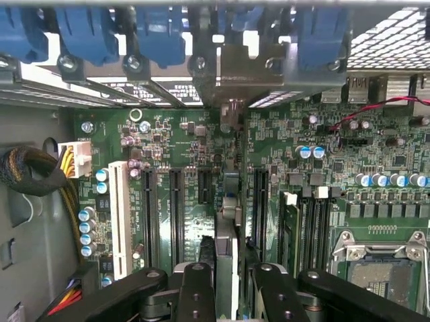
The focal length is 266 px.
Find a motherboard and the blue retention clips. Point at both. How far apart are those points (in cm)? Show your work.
Motherboard: at (195, 182), depth ≈ 19.7 cm
Blue retention clips: at (151, 34), depth ≈ 6.7 cm
Offset across the image ≈ 4.7 cm
Depth offset = 19.7 - 6.7 = 13.0 cm
Distance = √(offset across the image² + depth offset²) = √(4.7² + 13.0²) = 13.8 cm
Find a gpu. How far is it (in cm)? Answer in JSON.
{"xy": [228, 222], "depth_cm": 14.6}
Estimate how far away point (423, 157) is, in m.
0.195
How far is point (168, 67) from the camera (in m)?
0.080
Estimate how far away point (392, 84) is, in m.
0.160
